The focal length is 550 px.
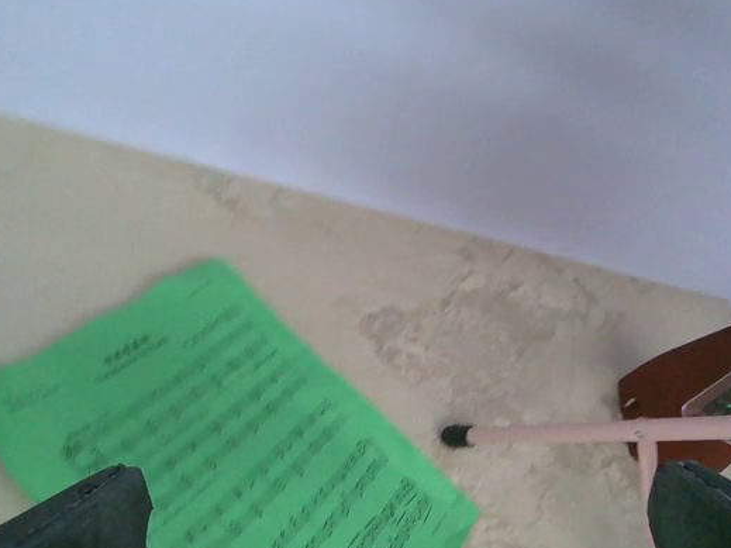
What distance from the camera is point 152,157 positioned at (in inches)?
21.16

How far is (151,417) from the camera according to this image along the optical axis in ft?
1.18

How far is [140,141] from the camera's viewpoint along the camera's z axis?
0.53 metres

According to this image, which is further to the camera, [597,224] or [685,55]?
[597,224]

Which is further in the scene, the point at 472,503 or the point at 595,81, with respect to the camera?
the point at 595,81

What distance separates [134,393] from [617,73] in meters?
0.51

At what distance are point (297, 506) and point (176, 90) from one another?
367 mm

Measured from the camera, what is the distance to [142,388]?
37.2 cm

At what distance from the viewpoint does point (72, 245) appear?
432mm

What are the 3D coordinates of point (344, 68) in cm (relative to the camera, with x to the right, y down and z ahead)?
(-1.8, -18.4, 50.3)

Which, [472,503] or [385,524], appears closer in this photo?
[385,524]

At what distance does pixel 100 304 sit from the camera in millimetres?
407

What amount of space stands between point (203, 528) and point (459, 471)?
0.20 m

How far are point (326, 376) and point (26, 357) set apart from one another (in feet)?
0.67

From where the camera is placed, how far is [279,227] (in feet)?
1.77

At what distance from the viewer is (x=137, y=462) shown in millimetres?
337

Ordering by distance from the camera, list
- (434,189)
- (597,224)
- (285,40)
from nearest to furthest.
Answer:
(285,40)
(434,189)
(597,224)

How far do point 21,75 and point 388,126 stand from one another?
318 millimetres

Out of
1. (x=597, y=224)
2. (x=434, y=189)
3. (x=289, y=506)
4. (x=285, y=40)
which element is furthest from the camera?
(x=597, y=224)

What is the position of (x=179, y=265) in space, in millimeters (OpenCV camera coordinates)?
(-152, -7, 460)

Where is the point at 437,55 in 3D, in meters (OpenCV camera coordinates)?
(0.065, -0.197, 0.503)

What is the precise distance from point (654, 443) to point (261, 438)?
0.861ft

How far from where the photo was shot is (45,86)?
485 millimetres
